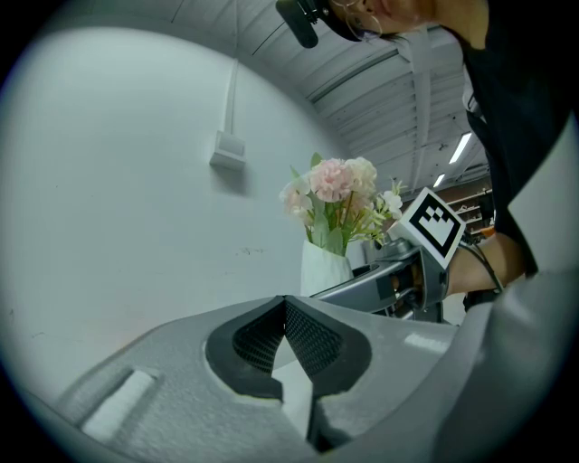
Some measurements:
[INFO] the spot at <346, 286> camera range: 0.110 meters.
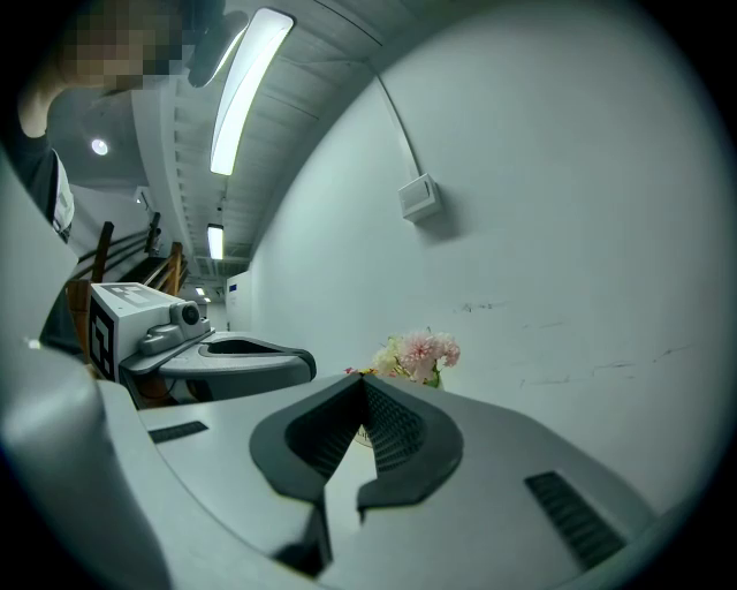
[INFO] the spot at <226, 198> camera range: 1.649 meters.
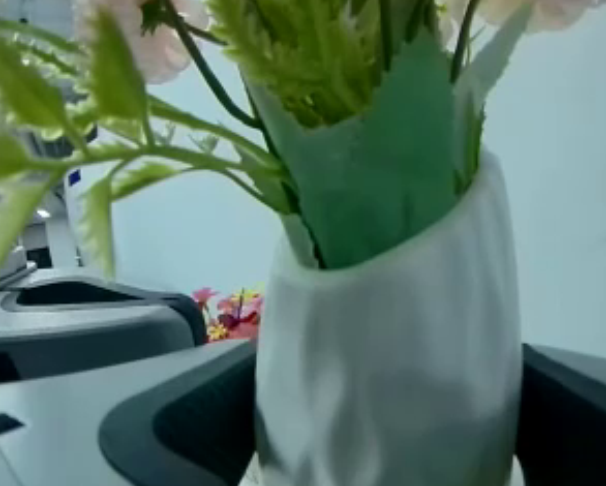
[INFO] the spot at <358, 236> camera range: 0.062 meters.
